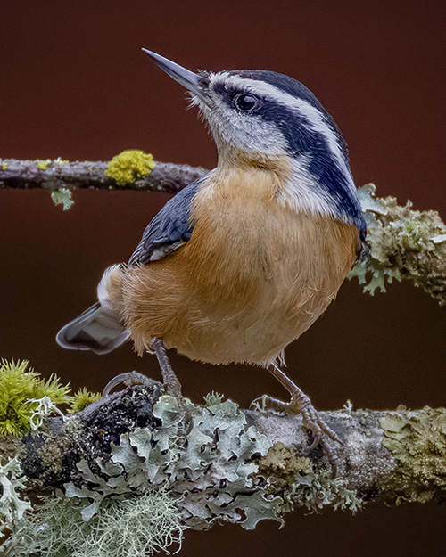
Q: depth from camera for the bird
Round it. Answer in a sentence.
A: The camera is 8 inches from the bird.
